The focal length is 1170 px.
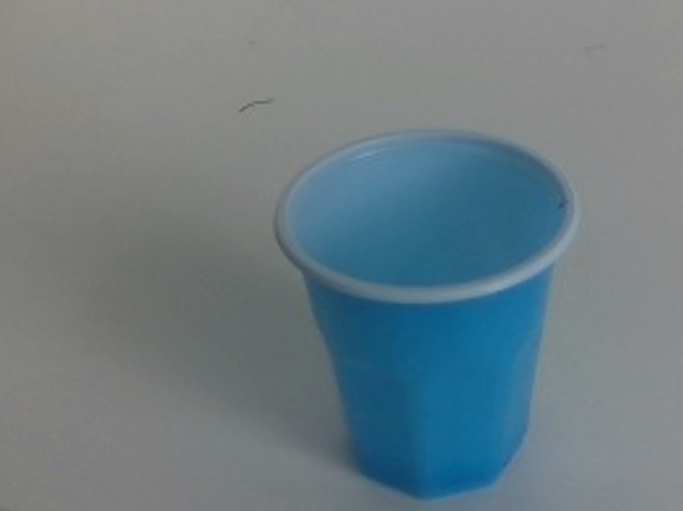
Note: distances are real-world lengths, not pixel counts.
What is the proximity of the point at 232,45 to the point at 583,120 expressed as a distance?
0.176 metres

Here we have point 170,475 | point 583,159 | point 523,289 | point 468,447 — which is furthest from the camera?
point 583,159

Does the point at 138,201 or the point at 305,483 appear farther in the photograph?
the point at 138,201

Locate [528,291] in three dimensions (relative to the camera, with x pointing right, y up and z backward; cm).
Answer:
(4.2, -0.8, -26.3)

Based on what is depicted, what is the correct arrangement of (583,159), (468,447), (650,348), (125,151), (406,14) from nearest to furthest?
(468,447)
(650,348)
(583,159)
(125,151)
(406,14)

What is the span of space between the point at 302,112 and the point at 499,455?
226 mm

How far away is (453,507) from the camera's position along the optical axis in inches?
11.85

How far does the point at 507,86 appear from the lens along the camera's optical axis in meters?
0.496

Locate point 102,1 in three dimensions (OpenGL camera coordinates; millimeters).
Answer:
(-122, 130, -610)

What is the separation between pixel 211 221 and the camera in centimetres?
42.8

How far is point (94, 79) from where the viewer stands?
535 millimetres

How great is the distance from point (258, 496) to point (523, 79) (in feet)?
0.836

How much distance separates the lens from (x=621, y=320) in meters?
0.359

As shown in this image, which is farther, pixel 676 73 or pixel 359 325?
pixel 676 73

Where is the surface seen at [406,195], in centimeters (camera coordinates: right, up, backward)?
(1.7, 1.6, -31.3)

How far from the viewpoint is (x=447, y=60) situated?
1.704ft

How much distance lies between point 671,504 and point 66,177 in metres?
0.271

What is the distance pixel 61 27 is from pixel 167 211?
0.632ft

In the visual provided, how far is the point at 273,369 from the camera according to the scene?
35.4cm

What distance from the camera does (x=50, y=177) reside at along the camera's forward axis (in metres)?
0.464

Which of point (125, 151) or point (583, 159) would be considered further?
point (125, 151)

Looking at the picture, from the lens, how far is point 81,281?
0.403 m

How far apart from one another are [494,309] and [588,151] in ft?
0.664
